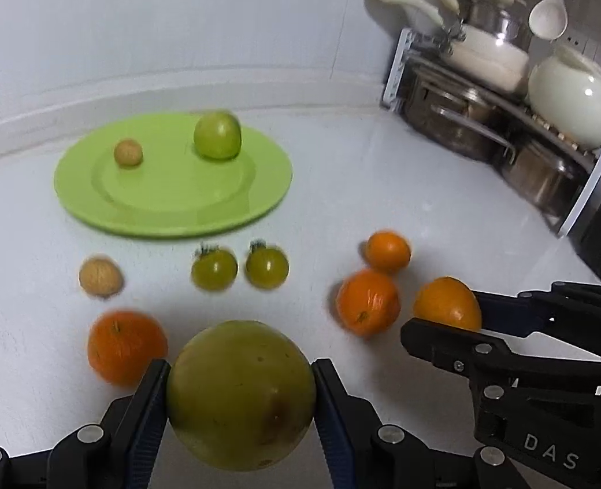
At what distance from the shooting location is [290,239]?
28.3 cm

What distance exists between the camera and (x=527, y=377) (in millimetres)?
101

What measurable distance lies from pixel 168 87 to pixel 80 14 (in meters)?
0.152

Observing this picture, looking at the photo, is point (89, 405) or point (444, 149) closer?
point (89, 405)

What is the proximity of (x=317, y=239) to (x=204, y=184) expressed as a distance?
0.112 m

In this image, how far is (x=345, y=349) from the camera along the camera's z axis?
216 mm

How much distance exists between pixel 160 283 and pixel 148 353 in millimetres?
75

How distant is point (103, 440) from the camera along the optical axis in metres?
0.063

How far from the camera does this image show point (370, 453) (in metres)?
0.073

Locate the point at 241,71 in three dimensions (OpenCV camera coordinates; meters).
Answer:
(-0.074, -0.248, 0.460)

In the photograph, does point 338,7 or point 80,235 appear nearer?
point 80,235

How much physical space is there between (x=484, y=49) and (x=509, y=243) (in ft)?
1.062

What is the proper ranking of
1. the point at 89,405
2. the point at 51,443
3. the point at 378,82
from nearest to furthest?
the point at 51,443 → the point at 89,405 → the point at 378,82

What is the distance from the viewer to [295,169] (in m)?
0.373

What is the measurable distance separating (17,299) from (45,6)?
319 millimetres

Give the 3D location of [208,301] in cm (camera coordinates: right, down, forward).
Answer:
(-5.9, 3.6, 22.0)

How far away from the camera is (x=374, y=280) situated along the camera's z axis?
0.215m

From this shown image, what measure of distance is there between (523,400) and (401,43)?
2.030ft

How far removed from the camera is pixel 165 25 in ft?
1.157

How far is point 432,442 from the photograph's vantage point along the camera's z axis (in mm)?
178

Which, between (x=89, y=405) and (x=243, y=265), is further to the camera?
(x=243, y=265)

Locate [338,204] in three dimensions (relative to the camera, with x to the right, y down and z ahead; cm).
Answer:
(3.7, -3.8, 33.9)

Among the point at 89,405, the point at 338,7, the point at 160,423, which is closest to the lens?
the point at 160,423
